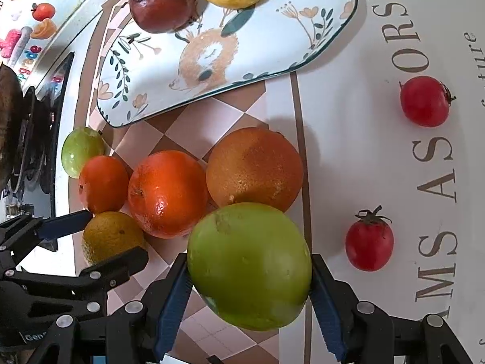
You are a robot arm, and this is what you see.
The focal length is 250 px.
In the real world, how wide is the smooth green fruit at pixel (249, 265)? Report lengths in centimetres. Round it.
5
